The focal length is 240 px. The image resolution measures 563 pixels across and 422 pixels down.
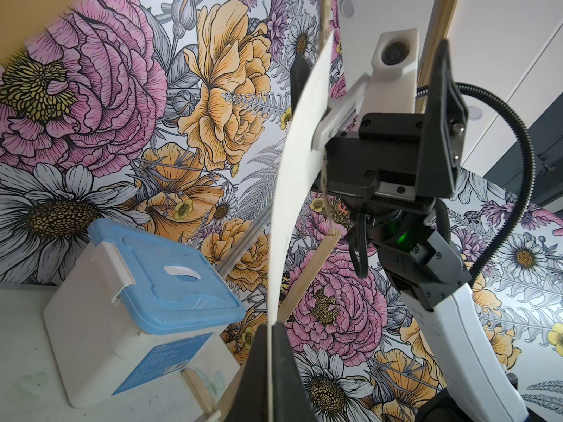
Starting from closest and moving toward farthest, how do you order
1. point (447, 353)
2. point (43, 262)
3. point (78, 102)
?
point (447, 353) → point (78, 102) → point (43, 262)

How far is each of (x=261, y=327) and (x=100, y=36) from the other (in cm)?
46.0

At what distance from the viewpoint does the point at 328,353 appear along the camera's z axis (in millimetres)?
770

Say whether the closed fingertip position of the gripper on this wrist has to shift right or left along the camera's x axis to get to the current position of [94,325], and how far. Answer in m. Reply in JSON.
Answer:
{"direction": "left", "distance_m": 0.275}

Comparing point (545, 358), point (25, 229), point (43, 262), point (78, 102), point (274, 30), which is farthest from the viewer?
point (545, 358)

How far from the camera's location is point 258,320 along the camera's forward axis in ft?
2.843

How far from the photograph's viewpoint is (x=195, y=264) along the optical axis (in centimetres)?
58.4

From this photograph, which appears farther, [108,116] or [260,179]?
[260,179]

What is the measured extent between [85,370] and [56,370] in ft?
0.225

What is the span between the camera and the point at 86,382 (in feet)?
1.090

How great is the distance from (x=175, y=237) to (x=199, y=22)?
1.649ft

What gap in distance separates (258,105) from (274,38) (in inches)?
5.96

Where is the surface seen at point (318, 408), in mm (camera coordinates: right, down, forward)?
(111, 554, 732)

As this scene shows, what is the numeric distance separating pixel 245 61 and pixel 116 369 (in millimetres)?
596

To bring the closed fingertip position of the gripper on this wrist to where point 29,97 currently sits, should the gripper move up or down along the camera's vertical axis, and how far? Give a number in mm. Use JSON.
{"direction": "up", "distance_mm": 199}

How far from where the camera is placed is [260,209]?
0.945 metres

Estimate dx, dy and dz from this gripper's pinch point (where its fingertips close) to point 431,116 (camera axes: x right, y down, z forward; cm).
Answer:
(8.8, -9.8, 4.0)

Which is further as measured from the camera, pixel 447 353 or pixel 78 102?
pixel 78 102

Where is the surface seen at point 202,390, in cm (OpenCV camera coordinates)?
(-18.0, 37.8, 53.9)

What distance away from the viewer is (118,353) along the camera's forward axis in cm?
32.8

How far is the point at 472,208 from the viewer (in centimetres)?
77.8

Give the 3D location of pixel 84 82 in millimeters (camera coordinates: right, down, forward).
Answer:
(-307, -188, 352)

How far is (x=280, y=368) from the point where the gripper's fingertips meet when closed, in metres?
0.025

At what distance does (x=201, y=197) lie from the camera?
675 millimetres

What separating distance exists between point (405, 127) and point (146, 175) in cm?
51.5

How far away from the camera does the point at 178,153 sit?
542 millimetres

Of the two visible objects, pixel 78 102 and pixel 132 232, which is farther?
pixel 132 232
